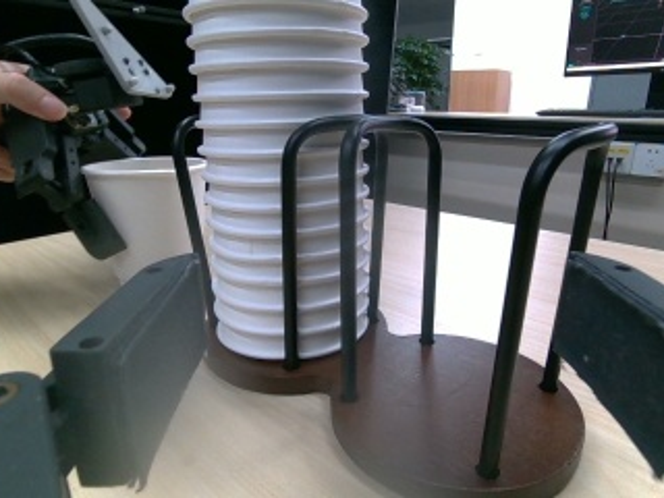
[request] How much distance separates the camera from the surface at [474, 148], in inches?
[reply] 61.5 in
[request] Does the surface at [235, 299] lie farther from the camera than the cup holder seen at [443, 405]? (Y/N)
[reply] Y
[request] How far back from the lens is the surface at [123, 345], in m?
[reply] 0.069 m
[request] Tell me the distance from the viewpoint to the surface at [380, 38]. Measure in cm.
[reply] 125.5 cm
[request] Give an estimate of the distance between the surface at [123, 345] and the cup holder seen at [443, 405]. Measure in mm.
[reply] 157 mm
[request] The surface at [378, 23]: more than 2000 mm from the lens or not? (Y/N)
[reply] N
